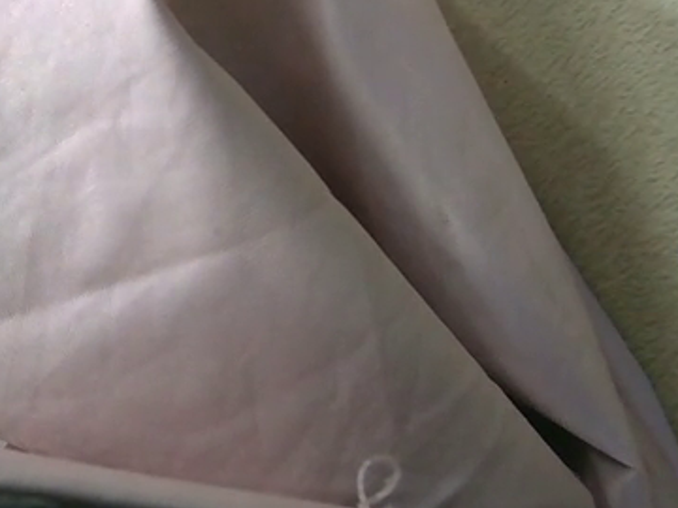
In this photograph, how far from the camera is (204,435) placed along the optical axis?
0.09 metres

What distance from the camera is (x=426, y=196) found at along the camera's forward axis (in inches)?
3.78

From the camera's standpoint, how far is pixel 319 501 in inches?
3.36

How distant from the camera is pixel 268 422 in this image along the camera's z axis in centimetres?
8.5

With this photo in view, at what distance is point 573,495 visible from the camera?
9.3 cm

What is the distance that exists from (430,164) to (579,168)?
0.02 m

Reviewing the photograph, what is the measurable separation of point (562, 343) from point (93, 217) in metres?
0.05

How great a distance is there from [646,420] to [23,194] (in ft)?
0.24

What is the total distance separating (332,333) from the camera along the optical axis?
3.32 inches

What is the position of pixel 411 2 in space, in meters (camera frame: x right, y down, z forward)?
(0.008, -0.030, 0.101)

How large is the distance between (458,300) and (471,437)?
0.052 ft

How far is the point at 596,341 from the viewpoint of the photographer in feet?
0.32

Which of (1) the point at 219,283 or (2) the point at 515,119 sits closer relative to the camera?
(1) the point at 219,283

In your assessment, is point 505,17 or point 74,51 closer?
point 74,51

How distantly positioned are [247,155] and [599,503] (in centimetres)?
5.3

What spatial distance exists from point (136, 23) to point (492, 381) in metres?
0.06

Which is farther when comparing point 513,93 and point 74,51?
point 513,93

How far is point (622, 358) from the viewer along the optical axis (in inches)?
4.03

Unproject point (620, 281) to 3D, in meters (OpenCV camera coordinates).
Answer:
(0.032, 0.003, 0.105)

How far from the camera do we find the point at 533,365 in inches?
3.76

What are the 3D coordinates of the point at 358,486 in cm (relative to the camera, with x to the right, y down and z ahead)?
(0.2, 2.3, 8.5)
